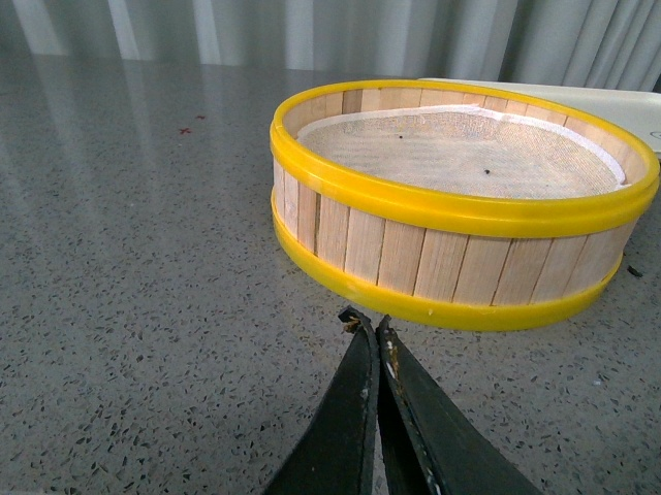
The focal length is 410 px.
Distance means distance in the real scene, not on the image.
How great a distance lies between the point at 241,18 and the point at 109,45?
0.236m

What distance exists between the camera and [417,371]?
81mm

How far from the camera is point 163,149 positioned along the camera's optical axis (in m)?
0.369

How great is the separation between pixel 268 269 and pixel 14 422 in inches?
4.90

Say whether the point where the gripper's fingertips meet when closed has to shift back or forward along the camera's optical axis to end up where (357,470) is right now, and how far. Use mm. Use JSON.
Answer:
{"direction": "back", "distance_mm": 43}

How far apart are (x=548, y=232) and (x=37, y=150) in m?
0.399

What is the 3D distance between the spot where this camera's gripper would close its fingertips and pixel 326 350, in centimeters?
8.4

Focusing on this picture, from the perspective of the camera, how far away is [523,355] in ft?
0.603

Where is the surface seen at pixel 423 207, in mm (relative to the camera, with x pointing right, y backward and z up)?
(38, -165, 18)

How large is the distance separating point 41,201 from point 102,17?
559mm

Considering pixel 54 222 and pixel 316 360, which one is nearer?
pixel 316 360

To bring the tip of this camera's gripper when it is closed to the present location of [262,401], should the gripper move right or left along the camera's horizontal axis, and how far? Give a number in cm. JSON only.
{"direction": "left", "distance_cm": 3.5}

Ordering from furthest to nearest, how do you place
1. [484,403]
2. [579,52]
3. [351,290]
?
[579,52] → [351,290] → [484,403]

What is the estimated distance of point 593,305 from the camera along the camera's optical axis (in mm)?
214

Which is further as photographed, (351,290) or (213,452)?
(351,290)

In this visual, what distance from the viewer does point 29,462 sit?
0.135 meters

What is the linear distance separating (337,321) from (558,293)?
0.339ft

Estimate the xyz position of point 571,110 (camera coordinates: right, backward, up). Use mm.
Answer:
(172, -291, 102)

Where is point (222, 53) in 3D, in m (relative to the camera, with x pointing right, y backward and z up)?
(-0.177, -0.675, 0.331)

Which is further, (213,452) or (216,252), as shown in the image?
(216,252)

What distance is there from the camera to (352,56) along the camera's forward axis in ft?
2.300

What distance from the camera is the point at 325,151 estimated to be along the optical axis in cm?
29.7

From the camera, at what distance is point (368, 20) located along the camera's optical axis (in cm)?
66.7

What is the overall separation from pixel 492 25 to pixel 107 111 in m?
0.568

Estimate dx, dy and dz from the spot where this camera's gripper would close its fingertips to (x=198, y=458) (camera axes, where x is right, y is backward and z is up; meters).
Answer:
(-0.053, -0.037, -0.048)

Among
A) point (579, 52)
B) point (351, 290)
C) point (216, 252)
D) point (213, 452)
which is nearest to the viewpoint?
point (213, 452)

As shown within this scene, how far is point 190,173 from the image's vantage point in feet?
1.076
